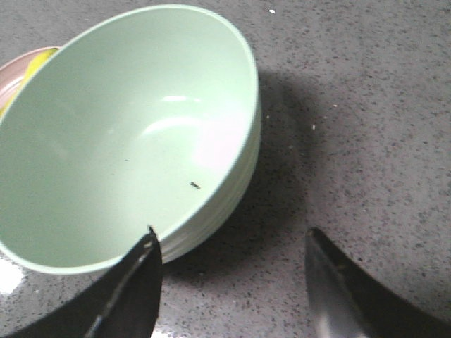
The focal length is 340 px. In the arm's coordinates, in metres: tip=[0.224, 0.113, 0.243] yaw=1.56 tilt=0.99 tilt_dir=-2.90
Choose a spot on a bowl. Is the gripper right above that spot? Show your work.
Bowl: pixel (130, 135)
Going straight down, the gripper lands at: (300, 314)
Offset right in the image ≈ -0.126 m
Offset up in the image ≈ 0.154 m
Image right, in the arm's axes = (cos(yaw), sin(yaw)) = (cos(1.56), sin(1.56)) = (0.011, 1.000)
Image up, in the arm's axes = (-sin(yaw), cos(yaw)) = (-1.000, 0.011)
Move = offset right × image right + offset up × image up = -0.126 × (0.011, 1.000) + 0.154 × (-1.000, 0.011) = (-0.155, -0.124) m
New position = tip + move = (0.224, 0.113) + (-0.155, -0.124) = (0.069, -0.011) m
Distance to move = √((-0.155)² + (-0.124)²) = 0.198 m
Lined up (within 0.02 m)? 0.198 ≥ 0.02, so no
